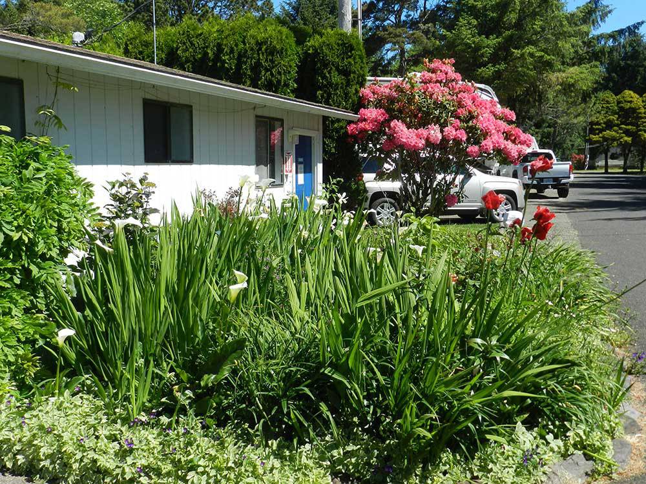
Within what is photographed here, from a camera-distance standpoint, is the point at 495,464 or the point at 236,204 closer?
the point at 495,464

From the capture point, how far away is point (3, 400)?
4109mm

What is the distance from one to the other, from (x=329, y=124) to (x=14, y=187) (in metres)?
11.7

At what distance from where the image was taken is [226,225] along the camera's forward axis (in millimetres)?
4930

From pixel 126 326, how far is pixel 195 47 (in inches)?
499

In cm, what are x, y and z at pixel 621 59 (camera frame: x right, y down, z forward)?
(2763, -1694, 6212)

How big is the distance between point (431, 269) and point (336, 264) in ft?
2.25

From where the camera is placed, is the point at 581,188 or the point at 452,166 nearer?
the point at 452,166

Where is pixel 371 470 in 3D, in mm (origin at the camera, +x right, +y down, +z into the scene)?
(264, 1242, 3643)

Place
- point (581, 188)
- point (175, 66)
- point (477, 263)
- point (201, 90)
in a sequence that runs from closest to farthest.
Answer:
point (477, 263) → point (201, 90) → point (175, 66) → point (581, 188)

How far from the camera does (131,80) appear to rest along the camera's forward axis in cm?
913

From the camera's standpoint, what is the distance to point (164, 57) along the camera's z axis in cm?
1589

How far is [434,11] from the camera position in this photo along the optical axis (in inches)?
1658

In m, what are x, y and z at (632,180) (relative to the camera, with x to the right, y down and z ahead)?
(20.58, -4.11, 44.72)

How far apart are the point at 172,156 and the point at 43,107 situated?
2.93 meters

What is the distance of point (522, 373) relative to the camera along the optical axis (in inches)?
146

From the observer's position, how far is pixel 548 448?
3.76 m

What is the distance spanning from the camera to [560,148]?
231ft

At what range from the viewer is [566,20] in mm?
32750

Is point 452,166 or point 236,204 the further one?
point 452,166

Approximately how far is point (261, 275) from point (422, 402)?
5.22 ft

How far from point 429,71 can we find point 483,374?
430 inches

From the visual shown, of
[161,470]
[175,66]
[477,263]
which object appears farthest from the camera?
[175,66]
